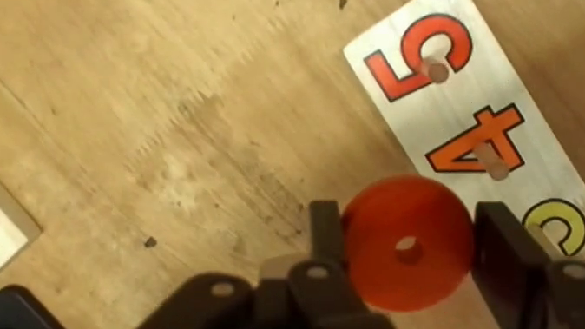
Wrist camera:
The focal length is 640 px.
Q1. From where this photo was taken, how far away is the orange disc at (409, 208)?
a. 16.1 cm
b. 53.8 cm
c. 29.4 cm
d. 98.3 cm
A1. a

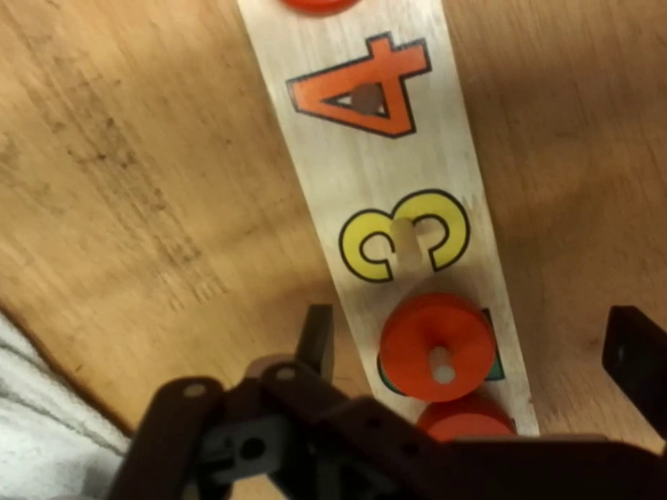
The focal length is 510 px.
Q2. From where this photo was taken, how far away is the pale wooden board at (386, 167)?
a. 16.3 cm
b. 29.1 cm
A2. a

